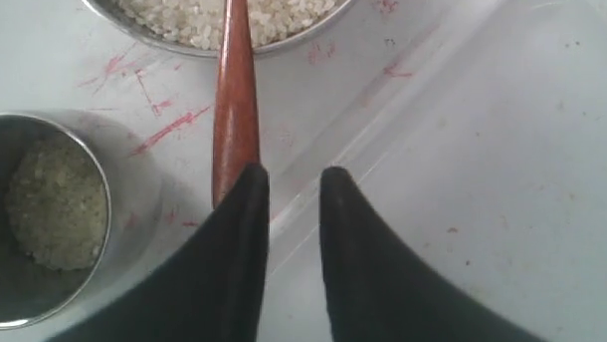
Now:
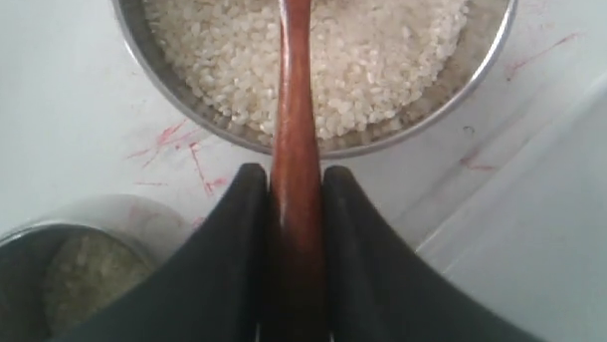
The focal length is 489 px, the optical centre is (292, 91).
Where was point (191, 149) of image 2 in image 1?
[137, 75]
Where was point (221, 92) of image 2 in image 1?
[151, 11]
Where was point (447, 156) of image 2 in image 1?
[371, 66]
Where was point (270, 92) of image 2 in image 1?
[196, 9]
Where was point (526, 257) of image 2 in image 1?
[444, 149]
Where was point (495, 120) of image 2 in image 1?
[412, 31]
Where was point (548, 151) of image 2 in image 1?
[461, 55]
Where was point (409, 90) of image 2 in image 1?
[323, 0]
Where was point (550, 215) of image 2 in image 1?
[464, 112]
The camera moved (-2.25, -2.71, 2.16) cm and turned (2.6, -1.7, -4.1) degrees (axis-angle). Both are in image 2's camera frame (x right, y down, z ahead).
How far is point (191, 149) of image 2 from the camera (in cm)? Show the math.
Match in image 1: (137, 75)
Lens distortion: small
Corrected for the turn = (137, 75) rotated by (-2.6, 1.7, 4.1) degrees = (154, 87)
Disparity in y = 87 - 149 = -62 px
Pixels from centre = 87 - 91 = -4 px
Depth = (focal length * move down - pixels from centre * move ahead) / disparity = (489 * (-2.71) - (-4) * 2.16) / (-62) = (-1325.19 - (-8.64)) / (-62) = -1316.55 / (-62) = 21.2 cm
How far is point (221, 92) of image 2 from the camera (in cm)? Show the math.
Match in image 1: (151, 11)
Lens distortion: small
Corrected for the turn = (151, 11) rotated by (-2.6, 1.7, 4.1) degrees = (173, 25)
Disparity in y = 25 - 92 = -67 px
Pixels from centre = 25 - 91 = -66 px
Depth = (focal length * move down - pixels from centre * move ahead) / disparity = (489 * (-2.71) - (-66) * 2.16) / (-67) = (-1325.19 - (-142.56)) / (-67) = -1182.63 / (-67) = 17.7 cm
